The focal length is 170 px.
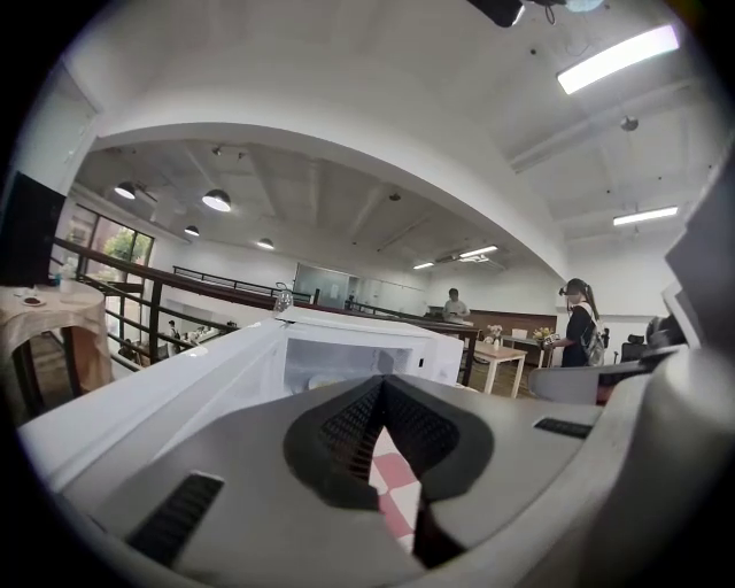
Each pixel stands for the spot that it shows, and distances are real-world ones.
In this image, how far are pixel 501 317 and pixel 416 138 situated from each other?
4.711 m

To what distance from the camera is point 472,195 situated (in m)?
1.481

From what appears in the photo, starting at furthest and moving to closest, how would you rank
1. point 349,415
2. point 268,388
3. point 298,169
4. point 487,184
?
point 298,169, point 487,184, point 268,388, point 349,415

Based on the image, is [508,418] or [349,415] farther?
[349,415]

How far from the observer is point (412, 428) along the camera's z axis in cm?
7.3

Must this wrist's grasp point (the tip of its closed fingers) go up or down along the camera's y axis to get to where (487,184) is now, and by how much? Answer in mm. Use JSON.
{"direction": "up", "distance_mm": 1231}

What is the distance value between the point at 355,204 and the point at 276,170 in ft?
5.393

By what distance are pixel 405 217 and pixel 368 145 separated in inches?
96.05

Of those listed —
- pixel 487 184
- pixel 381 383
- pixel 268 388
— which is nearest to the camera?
pixel 381 383

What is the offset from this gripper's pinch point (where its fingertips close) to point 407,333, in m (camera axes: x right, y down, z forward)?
(0.061, 0.051, 0.280)

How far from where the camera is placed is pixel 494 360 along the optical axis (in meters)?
1.535

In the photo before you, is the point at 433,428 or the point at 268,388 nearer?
the point at 433,428

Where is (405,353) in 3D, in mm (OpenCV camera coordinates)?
(71, 161, 413)

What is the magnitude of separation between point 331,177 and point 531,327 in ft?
18.588

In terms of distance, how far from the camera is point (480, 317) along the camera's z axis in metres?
4.498

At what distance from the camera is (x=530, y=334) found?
11.580ft

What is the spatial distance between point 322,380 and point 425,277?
5076mm

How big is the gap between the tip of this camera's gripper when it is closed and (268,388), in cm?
25.4

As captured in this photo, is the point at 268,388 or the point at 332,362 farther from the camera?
the point at 332,362

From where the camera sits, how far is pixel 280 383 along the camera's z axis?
0.922 ft

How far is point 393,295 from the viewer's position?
5.027 meters

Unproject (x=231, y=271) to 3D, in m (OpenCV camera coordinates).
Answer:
(-4.046, -0.475, 3.953)

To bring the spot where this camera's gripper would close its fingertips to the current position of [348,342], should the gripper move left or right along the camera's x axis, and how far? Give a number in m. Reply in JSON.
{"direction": "left", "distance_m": 0.066}

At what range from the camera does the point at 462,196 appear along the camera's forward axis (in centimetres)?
142.8

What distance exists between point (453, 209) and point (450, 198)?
0.170 m

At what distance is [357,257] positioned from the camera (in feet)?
15.946

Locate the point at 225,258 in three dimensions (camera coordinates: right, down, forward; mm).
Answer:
(-4213, -827, 3867)
